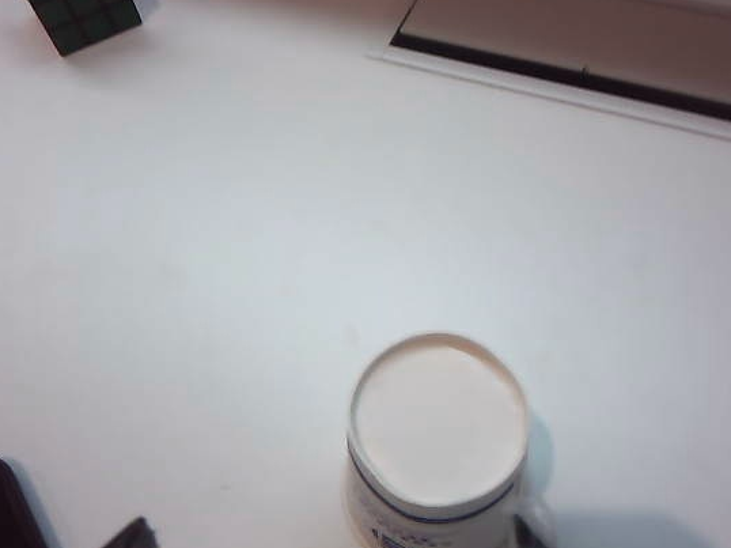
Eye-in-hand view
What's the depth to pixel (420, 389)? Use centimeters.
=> Roughly 19.1 cm from the viewpoint.
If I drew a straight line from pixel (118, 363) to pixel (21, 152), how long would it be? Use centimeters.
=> I get 16.5 cm.
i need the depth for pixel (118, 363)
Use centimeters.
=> Looks like 29.9 cm.
